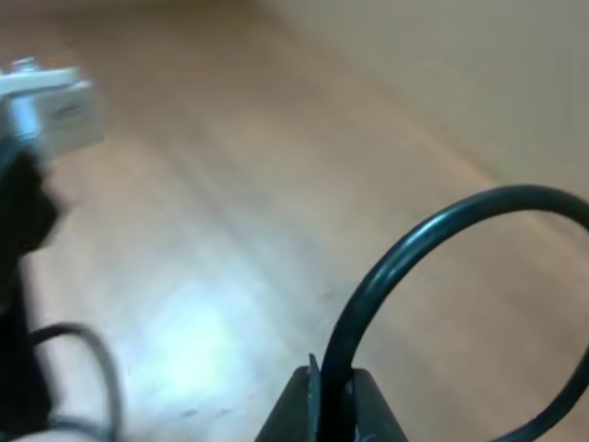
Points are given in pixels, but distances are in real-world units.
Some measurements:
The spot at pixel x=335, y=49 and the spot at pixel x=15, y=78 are 18.9 inches apart.
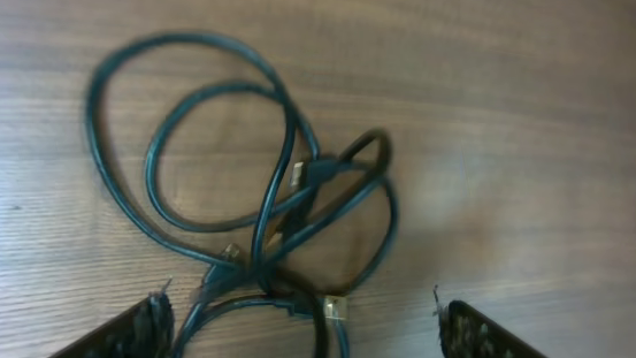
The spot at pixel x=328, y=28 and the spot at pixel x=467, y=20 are 5.0 inches apart.
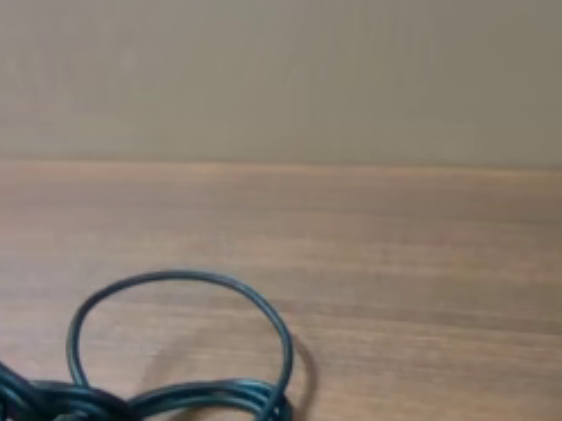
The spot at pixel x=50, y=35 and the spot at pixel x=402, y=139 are 13.6 inches apart.
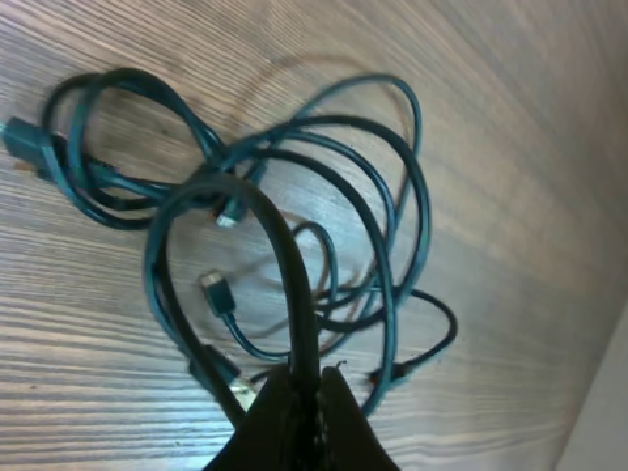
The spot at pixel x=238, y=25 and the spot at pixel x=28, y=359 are 8.4 inches apart.
